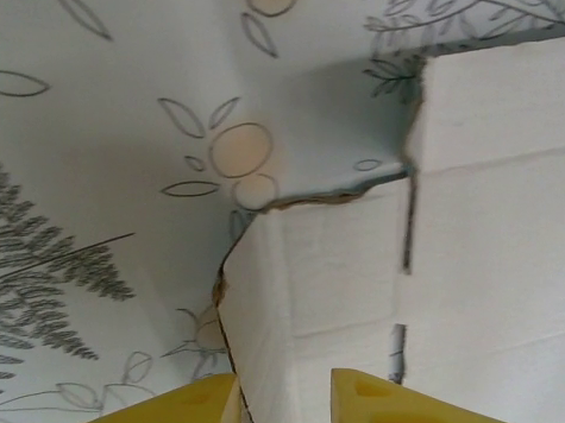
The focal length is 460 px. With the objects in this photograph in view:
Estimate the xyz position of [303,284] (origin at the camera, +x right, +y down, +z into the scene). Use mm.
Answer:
(5, 18, 113)

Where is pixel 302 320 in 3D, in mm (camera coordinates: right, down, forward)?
(5, 28, 118)

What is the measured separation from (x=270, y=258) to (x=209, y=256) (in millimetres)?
14

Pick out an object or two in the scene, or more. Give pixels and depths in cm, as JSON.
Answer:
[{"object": "flat panel", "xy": [531, 234], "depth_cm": 12.5}]

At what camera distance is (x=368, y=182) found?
4.12 inches

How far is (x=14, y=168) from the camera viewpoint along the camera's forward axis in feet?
0.27

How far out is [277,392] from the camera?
12.8 cm

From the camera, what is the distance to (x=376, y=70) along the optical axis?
0.09 m

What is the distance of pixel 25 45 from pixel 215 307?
65 millimetres

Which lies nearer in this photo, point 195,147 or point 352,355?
point 195,147

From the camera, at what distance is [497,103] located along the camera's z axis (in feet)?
0.34

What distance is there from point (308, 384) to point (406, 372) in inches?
1.22

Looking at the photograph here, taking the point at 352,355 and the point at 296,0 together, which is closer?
the point at 296,0

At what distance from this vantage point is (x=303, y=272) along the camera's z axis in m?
0.11

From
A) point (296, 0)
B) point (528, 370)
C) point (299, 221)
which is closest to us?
point (296, 0)

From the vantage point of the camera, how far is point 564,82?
0.11 metres

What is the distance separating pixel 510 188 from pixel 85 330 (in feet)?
0.35

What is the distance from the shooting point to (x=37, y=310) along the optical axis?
3.86 inches
